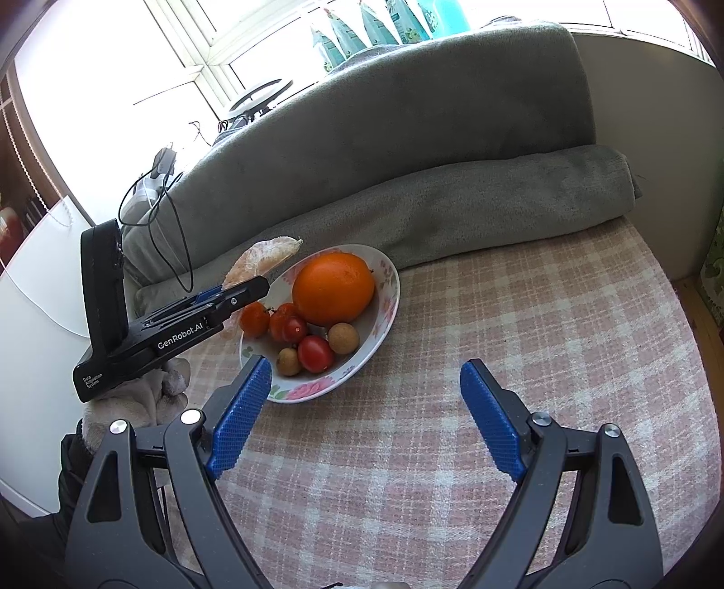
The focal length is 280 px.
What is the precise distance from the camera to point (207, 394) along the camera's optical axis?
295mm

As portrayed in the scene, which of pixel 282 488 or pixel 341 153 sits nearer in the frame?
pixel 282 488

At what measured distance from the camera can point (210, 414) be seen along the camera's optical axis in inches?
2.86

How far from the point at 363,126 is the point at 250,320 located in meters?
0.22

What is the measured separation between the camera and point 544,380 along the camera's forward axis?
0.507ft

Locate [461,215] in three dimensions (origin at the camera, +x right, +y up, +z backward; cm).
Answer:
(9.0, 6.5, -24.1)

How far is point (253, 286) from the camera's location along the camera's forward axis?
0.698 feet

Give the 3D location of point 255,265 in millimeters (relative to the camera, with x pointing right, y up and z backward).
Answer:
(-92, 18, -226)

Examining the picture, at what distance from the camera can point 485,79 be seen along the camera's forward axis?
177 mm

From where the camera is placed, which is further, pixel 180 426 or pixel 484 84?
pixel 484 84

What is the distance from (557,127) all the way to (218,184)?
38.7 cm

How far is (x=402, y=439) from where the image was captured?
0.17 metres

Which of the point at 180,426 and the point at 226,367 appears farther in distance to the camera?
the point at 226,367

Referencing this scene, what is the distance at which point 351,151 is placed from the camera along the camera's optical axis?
25.6cm

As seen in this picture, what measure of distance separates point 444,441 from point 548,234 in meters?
0.20

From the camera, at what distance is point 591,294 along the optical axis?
171 millimetres

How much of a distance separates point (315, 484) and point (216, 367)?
0.727 feet

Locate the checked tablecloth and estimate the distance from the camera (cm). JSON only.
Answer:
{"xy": [521, 326], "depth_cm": 19.0}
